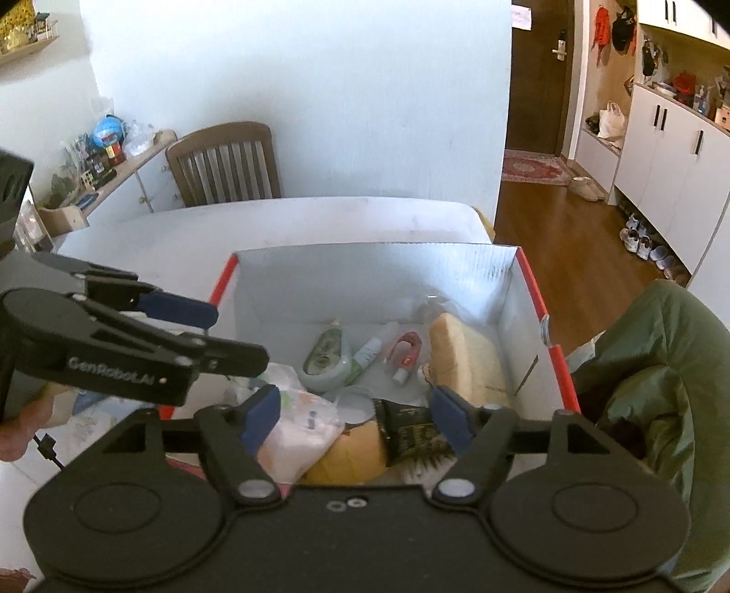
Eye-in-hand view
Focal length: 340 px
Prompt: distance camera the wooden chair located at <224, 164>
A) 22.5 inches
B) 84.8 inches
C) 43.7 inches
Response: C) 43.7 inches

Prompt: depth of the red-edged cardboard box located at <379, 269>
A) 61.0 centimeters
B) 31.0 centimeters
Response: B) 31.0 centimeters

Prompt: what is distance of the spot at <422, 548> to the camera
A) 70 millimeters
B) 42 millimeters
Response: B) 42 millimeters

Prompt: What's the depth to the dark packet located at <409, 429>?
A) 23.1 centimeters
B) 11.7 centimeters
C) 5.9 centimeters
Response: A) 23.1 centimeters

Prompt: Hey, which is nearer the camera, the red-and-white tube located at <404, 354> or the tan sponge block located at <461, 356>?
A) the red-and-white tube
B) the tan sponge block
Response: B) the tan sponge block

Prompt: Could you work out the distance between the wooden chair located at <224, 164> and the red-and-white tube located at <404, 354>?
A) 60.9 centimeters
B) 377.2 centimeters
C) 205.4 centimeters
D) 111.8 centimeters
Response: D) 111.8 centimeters

